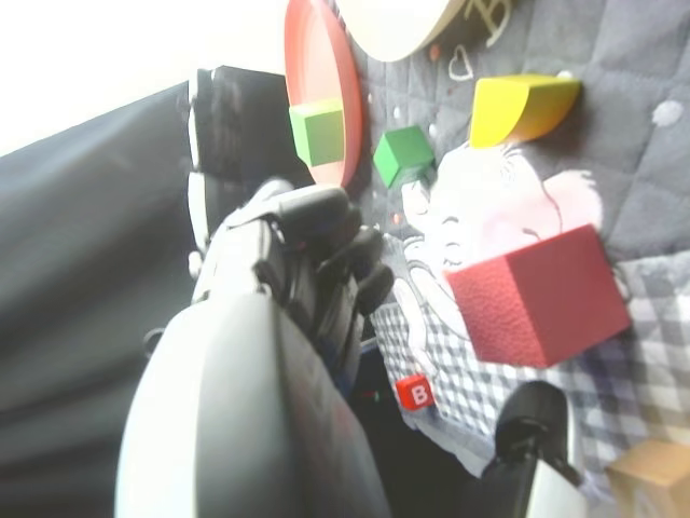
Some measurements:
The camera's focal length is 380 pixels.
Pixel (635,462) has a depth from the camera of 0.109 m.
Judging by eye, pixel (405,186) is 0.215 m from the camera.
Relative to the camera, pixel (411,327) sits at a depth of 0.280 m.
Subtracting the depth of pixel (589,200) from that of pixel (374,131) gives 0.114 m.
The vector from pixel (411,327) to pixel (574,64) has a length of 0.200 m.
The z-distance from the camera to pixel (574,64) is 0.104 m.
The distance separating pixel (405,186) and pixel (668,446) is roughly 0.165 m.
The camera sees pixel (668,446) at a depth of 0.110 m.
